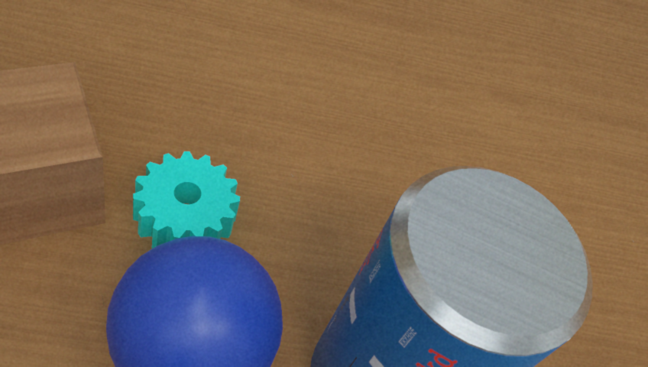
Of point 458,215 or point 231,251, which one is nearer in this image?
point 458,215

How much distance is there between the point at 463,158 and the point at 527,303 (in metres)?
0.20

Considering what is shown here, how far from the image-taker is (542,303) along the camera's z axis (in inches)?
7.84

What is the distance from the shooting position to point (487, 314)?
19.3 centimetres

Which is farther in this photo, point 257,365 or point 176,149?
point 176,149

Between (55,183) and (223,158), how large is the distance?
0.316ft

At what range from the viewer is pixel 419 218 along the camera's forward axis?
20.7 cm

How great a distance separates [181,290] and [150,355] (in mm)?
24

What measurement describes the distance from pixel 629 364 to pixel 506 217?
0.17m

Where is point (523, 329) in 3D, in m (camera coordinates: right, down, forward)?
(0.056, 0.041, 0.192)

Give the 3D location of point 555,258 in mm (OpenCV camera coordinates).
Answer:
(71, 23, 210)

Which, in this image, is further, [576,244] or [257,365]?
[257,365]

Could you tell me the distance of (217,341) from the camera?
0.23 metres

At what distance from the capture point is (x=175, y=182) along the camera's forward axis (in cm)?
31.8

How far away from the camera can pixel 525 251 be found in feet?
0.69

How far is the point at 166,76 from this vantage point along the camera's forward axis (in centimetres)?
37.8

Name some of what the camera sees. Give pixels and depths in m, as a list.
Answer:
- ball (195, 308): 0.234 m
- can (463, 280): 0.197 m

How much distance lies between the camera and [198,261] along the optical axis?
24.4cm
